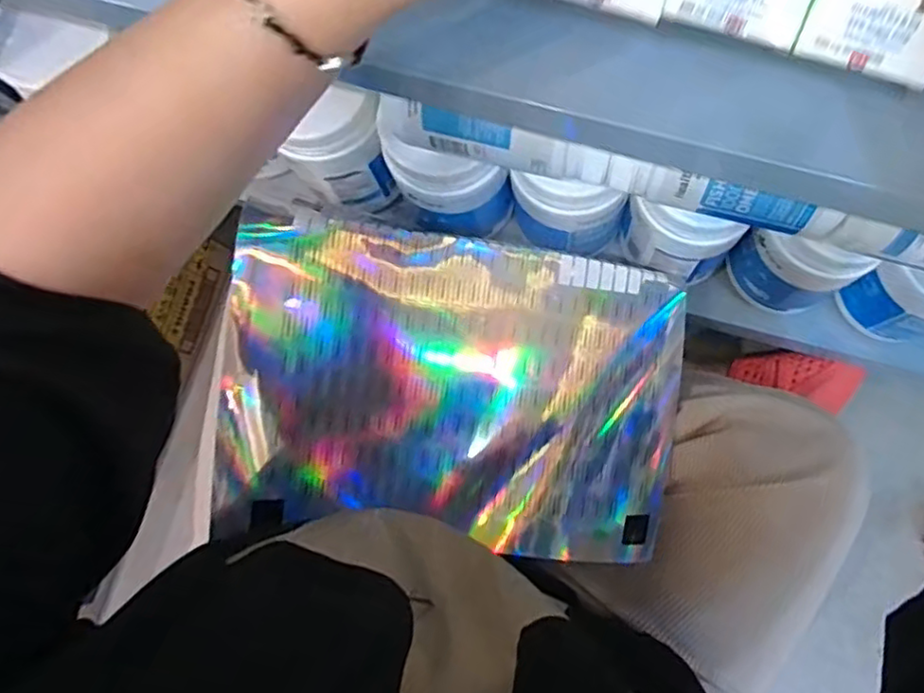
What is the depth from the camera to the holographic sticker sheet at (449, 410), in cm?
49.0
